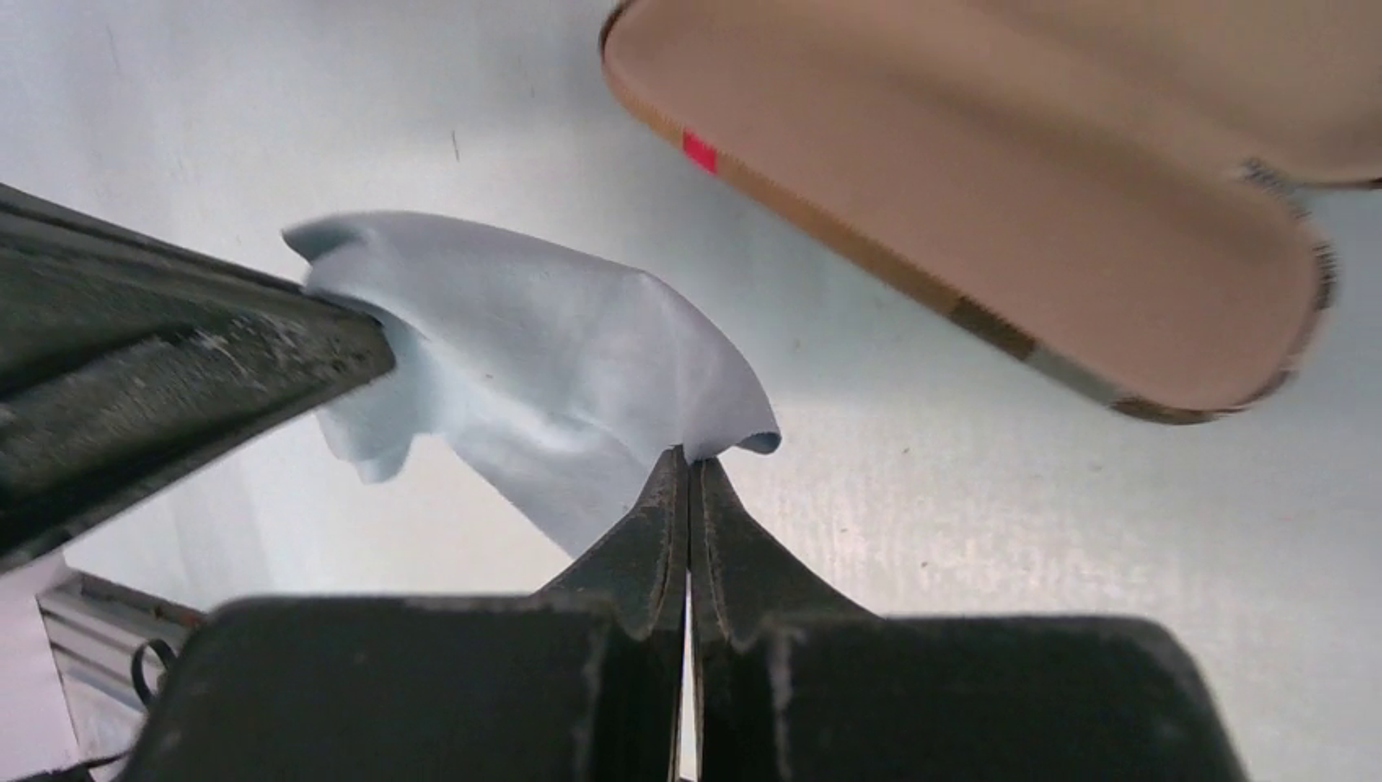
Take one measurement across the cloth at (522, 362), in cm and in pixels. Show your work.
Physical size ≈ 5.6 cm
Edge pixels: (483, 475), (564, 248)
Size in the image = √((564 − 483)² + (475 − 248)²) = 241 px
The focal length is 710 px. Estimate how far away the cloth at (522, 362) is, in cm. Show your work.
Distance = focal length × physical size ÷ size in the image = 710 × 5.6 ÷ 241 = 16.5 cm
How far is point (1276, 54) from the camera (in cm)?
14.0
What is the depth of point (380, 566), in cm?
32.9
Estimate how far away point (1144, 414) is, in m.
0.12
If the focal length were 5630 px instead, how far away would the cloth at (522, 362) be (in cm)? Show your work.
Distance = focal length × physical size ÷ size in the image = 5630 × 5.6 ÷ 241 = 130.8 cm
